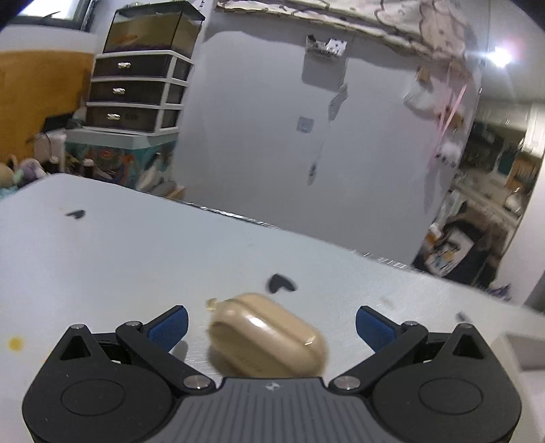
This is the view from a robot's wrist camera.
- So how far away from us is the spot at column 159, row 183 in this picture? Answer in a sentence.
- The spot at column 159, row 183 sits 87.0 cm from the camera.
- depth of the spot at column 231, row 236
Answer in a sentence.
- The camera depth at the spot at column 231, row 236 is 28.6 cm.
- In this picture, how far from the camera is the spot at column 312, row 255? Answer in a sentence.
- In this image, the depth of the spot at column 312, row 255 is roughly 29.6 cm.
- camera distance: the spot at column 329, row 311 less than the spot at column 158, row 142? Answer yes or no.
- Yes
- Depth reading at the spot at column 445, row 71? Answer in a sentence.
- In camera coordinates, the spot at column 445, row 71 has a depth of 61.9 cm.
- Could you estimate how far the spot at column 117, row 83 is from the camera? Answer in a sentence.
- Measured from the camera, the spot at column 117, row 83 is 58.5 cm away.
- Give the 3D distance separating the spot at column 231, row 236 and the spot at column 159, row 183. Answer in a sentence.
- Between the spot at column 231, row 236 and the spot at column 159, row 183, the distance is 73.1 cm.
